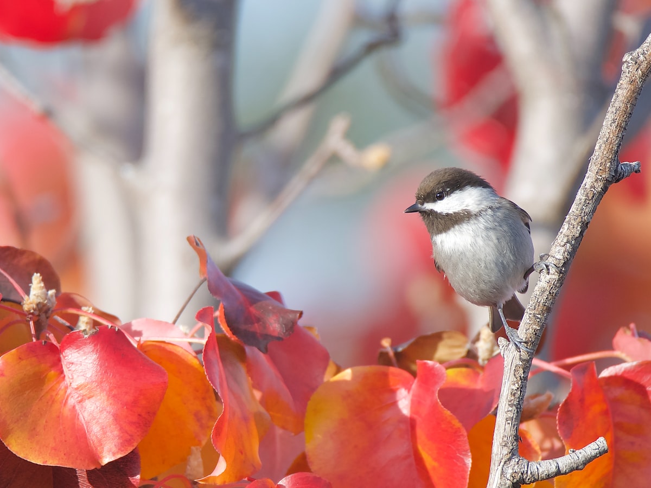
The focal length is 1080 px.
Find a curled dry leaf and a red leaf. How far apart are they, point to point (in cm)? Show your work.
Curled dry leaf: at (245, 306), depth ≈ 47.9 cm
Red leaf: at (75, 398), depth ≈ 45.2 cm
Offset across the image ≈ 8.0 cm
Depth offset = 47.9 − 45.2 = 2.7 cm
Distance = √(offset across the image² + depth offset²) = √(8.0² + 2.7²) = 8.4 cm
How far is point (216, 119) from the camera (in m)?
0.704
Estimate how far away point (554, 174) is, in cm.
70.9
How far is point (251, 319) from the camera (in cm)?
47.5
